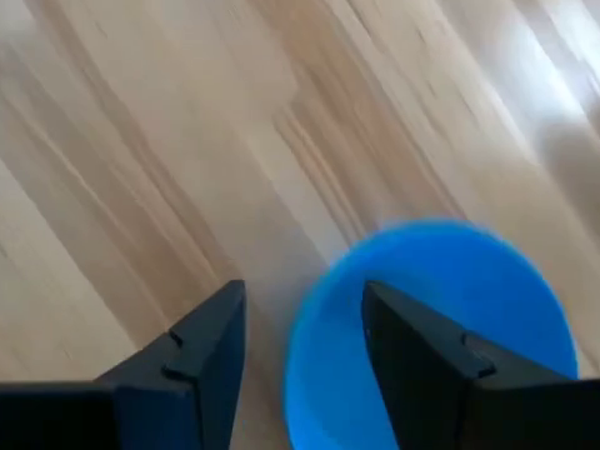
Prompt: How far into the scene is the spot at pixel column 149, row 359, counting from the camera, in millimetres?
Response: 61 mm.

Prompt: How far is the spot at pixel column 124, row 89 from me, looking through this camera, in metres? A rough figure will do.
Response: 0.17 m.

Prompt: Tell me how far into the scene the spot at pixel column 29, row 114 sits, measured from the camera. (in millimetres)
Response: 160 mm.

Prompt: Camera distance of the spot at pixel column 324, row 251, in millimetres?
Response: 189 mm.

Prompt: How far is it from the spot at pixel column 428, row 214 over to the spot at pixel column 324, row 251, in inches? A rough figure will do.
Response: 2 in.

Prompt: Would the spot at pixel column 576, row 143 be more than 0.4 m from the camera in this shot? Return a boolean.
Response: False

